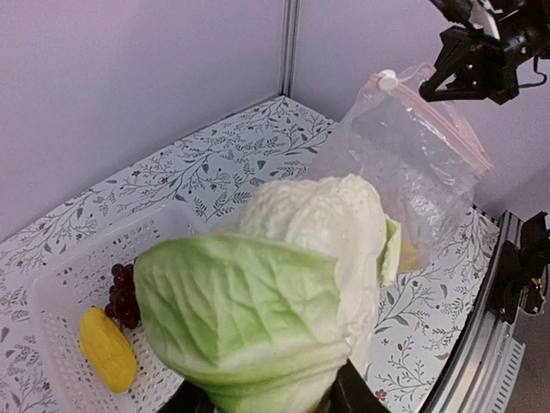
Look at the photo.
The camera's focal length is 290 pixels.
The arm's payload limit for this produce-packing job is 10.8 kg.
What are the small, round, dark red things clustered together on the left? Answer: They look like a bunch of dark red grapes.
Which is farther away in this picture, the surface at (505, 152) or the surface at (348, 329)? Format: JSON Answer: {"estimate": "surface at (505, 152)"}
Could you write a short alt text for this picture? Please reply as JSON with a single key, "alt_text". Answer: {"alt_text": "A leafy vegetable held up close to the camera above a patterned table, with a container of produce and a clear bag nearby"}
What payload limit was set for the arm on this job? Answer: 10.8 kg
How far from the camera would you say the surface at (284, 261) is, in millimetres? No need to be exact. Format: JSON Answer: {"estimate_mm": 66}
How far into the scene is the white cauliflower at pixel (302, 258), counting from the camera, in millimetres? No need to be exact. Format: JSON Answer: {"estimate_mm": 67}
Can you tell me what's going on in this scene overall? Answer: A robot workspace with pale walls and a leaf-patterned tabletop is shown, with a large pale green and white vegetable close to the camera. A container holding some produce sits on the left, and a black robot gripper is at the upper right by a clear plastic bag.
